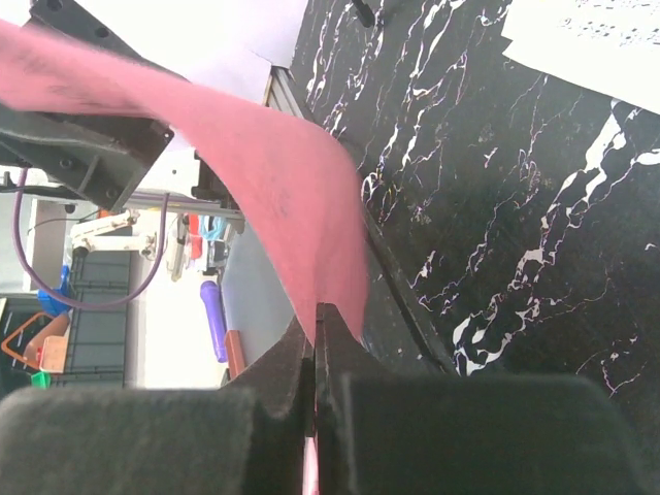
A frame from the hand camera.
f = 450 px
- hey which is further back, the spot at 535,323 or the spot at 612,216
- The spot at 535,323
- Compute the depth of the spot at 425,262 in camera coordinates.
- 38 cm
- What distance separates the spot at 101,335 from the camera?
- 248 cm
